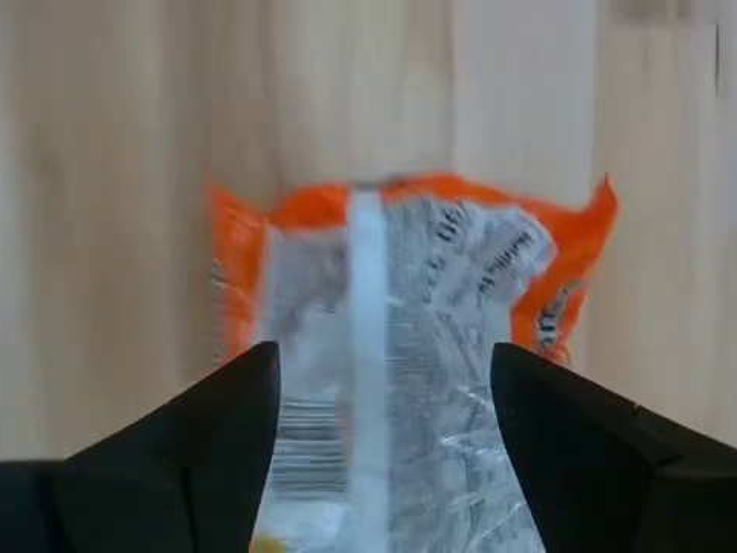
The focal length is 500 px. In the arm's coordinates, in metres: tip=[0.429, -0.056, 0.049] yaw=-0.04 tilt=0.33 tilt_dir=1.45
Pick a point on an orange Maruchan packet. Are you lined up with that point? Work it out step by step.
Orange Maruchan packet: pixel (415, 269)
Going straight down, the gripper lands at: (380, 348)
Error right in the image ≈ 0.009 m
Error up in the image ≈ 0.020 m
Image right, in the arm's axes = (cos(yaw), sin(yaw)) = (cos(-0.04), sin(-0.04)) = (0.999, -0.040)
Image up, in the arm's axes = (-sin(yaw), cos(yaw)) = (0.040, 0.999)
Move = error right × image right + error up × image up = 0.009 × (0.999, -0.040) + 0.020 × (0.040, 0.999) = (0.010, 0.020) m
Goal = tip + move = (0.429, -0.056) + (0.010, 0.020) = (0.439, -0.036) m
Length of the move = √(0.010² + 0.020²) = 0.022 m
Lined up (within 0.02 m)? 0.022 ≥ 0.02, so no
